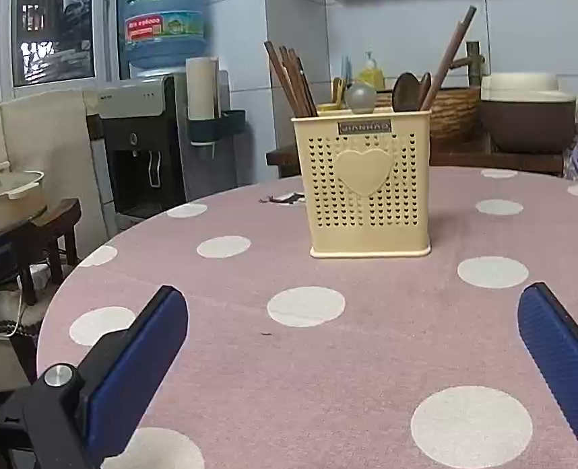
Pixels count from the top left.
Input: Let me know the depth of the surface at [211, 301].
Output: I'd estimate 39.1 cm.
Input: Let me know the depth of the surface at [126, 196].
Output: I'd estimate 123.9 cm.
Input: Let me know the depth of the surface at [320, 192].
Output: I'd estimate 43.1 cm.
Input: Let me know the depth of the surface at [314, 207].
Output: I'd estimate 44.1 cm.
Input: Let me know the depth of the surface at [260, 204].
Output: I'd estimate 68.0 cm.
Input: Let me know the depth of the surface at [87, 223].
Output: I'd estimate 120.4 cm.
